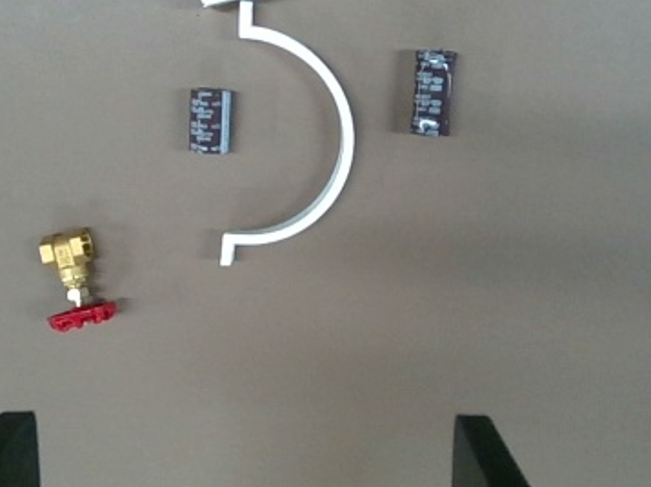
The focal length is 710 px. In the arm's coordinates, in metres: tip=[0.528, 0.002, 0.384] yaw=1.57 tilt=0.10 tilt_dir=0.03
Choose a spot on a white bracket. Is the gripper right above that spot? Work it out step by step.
White bracket: pixel (250, 33)
Spot straight below the gripper: (274, 172)
Gap right in the image: about -0.014 m
Gap up in the image: about 0.104 m
Image right, in the arm's axes = (cos(yaw), sin(yaw)) = (cos(1.57), sin(1.57)) = (0.001, 1.000)
Image up, in the arm's axes = (-sin(yaw), cos(yaw)) = (-1.000, 0.001)
Move = gap right * image right + gap up * image up = -0.014 * (0.001, 1.000) + 0.104 * (-1.000, 0.001) = (-0.104, -0.014) m
Goal = tip + move = (0.528, 0.002) + (-0.104, -0.014) = (0.424, -0.012) m
Length of the move = sqrt((-0.104)^2 + (-0.014)^2) = 0.105 m
Lined up (within 0.02 m)? 0.105 >= 0.02, so no
